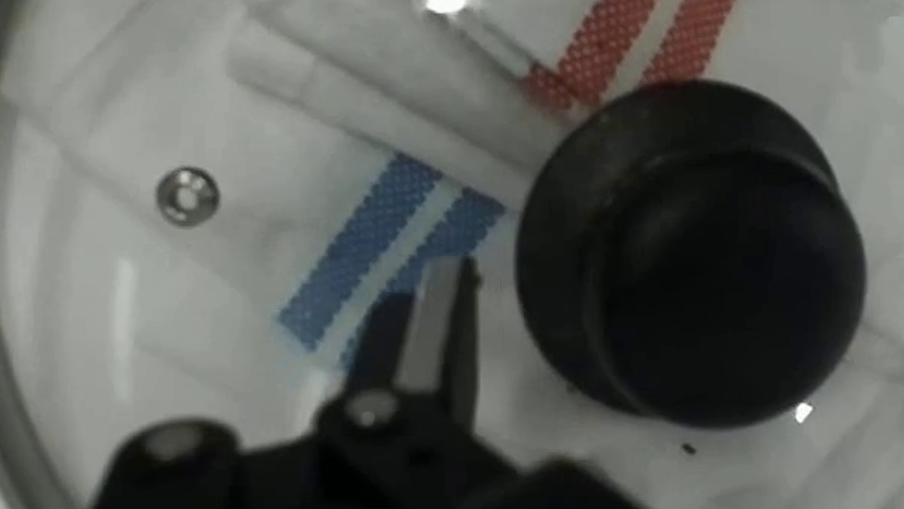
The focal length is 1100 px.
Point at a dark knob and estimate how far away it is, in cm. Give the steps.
Pixel: (687, 229)
Edges: (524, 213), (864, 290)
Span in the image = sqrt((864 - 524)^2 + (290 - 213)^2) = 349 px
Real span: about 5.4 cm
Depth = focal length * real span / span in the image = 1100 * 5.4 / 349 = 17.0 cm
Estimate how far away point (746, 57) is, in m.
0.200
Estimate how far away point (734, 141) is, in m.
0.165
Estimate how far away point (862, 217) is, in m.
0.210
